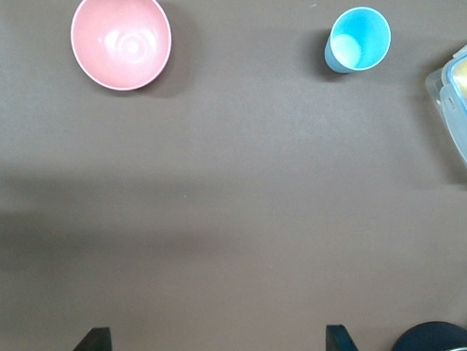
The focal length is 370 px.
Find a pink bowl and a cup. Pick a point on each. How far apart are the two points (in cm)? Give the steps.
Pink bowl: pixel (120, 30), depth ≈ 51.6 cm
Cup: pixel (358, 44), depth ≈ 52.2 cm
Offset in the image plane ≈ 34.2 cm
Depth offset = 52.2 - 51.6 = 0.6 cm
Total distance = sqrt(offset in the image plane^2 + depth offset^2) = sqrt(34.2^2 + 0.6^2) = 34.2 cm
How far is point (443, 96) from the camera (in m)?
0.50
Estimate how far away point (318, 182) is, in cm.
56.4
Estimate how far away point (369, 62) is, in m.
0.49
